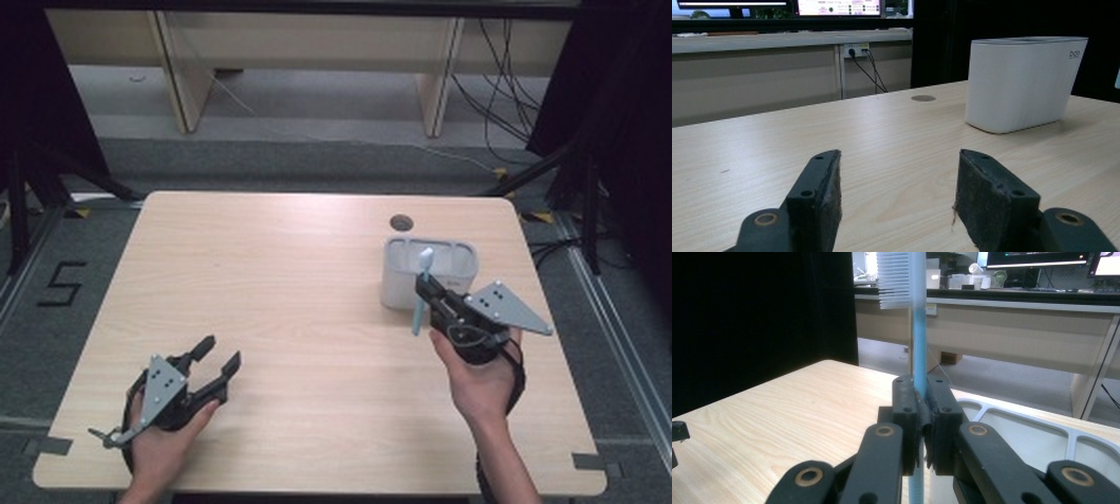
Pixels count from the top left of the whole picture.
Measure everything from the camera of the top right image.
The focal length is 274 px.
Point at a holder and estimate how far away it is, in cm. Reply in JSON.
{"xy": [1023, 85], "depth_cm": 33.0}
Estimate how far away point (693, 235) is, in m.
0.19
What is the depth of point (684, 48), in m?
1.21
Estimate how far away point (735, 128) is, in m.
0.39
